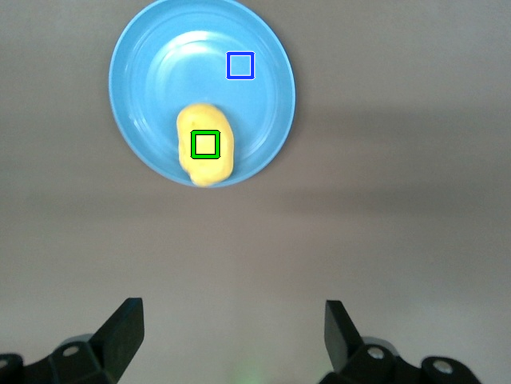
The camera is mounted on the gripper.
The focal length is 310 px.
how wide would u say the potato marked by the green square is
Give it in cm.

I'd say 6.0 cm.

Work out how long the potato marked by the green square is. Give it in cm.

Roughly 9.1 cm at its longest.

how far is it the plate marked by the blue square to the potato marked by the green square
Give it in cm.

I get 9.7 cm.

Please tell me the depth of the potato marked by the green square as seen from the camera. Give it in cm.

It's roughly 31.8 cm from the lens.

